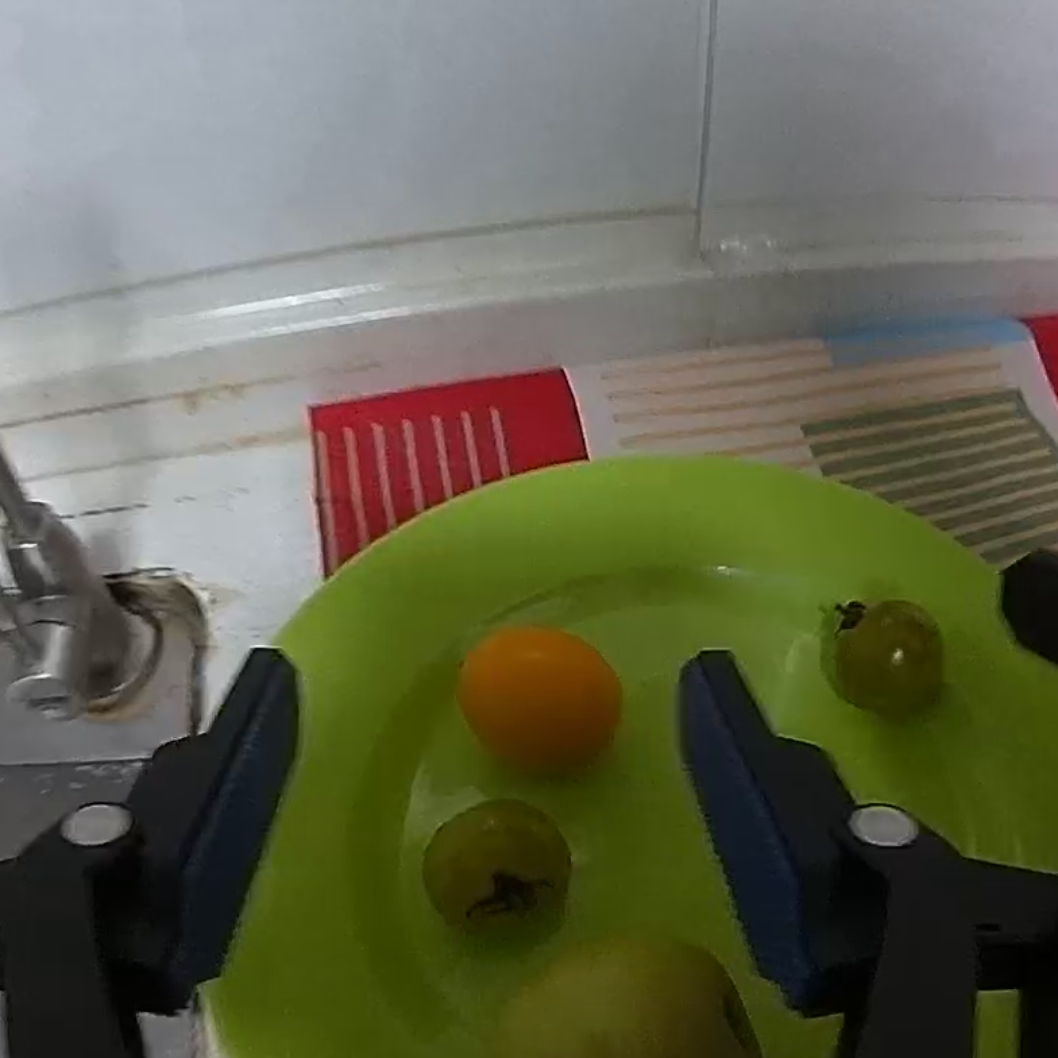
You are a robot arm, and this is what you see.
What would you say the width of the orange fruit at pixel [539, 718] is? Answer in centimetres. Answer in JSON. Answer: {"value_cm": 3.6}
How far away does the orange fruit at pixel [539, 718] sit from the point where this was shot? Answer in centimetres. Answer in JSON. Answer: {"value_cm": 16.7}
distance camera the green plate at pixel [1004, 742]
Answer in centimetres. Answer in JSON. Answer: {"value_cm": 16.8}
